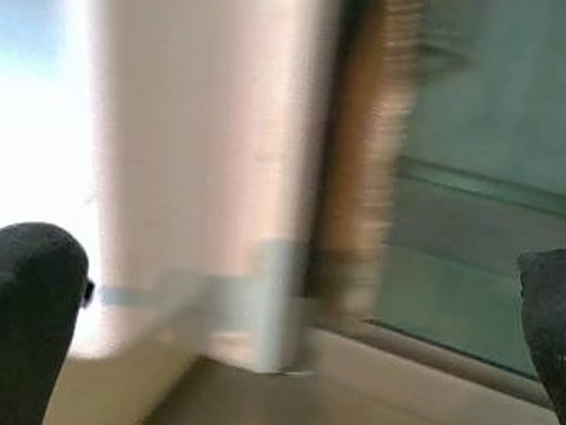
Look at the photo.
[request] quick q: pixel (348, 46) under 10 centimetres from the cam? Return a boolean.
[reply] false
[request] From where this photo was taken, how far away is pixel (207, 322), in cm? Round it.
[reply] Close to 28 centimetres.
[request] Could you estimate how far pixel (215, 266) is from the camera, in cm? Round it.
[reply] 27 centimetres, roughly.
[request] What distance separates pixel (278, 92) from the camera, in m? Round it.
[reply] The camera is 0.24 metres from pixel (278, 92).
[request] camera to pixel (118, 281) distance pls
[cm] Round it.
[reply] 23 centimetres.
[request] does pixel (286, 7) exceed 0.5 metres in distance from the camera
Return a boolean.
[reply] false
